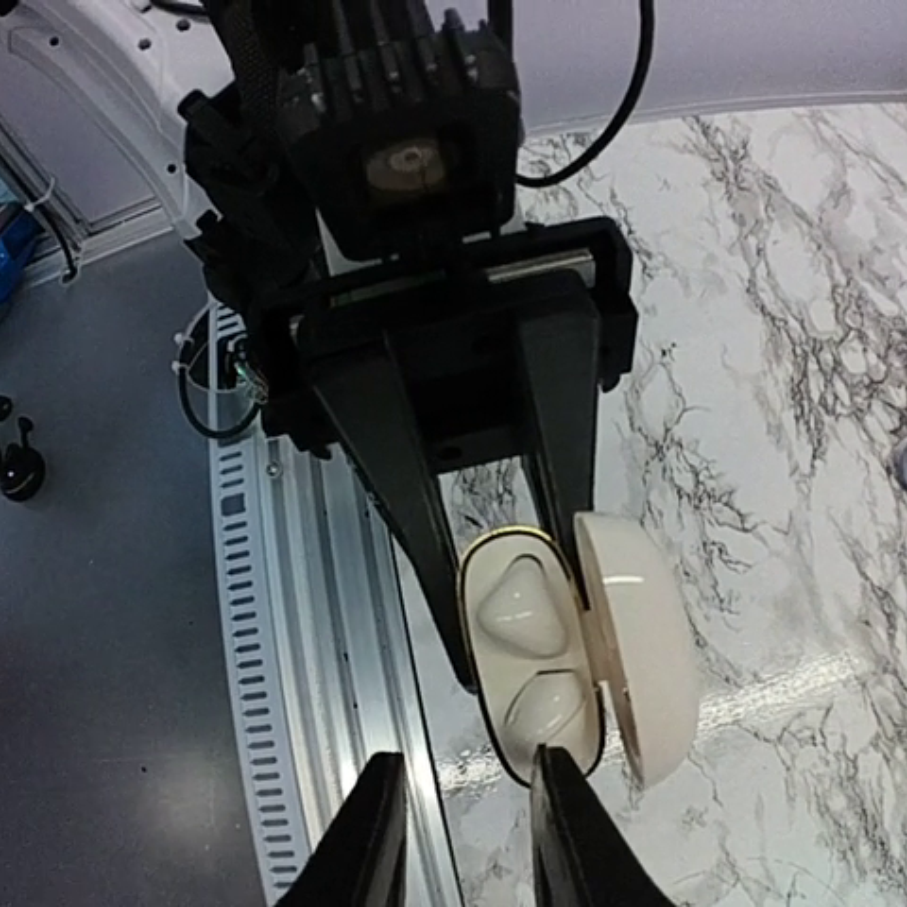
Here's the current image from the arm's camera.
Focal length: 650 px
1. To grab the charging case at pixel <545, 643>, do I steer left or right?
Right
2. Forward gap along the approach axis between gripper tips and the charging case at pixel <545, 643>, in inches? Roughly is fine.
1 inch
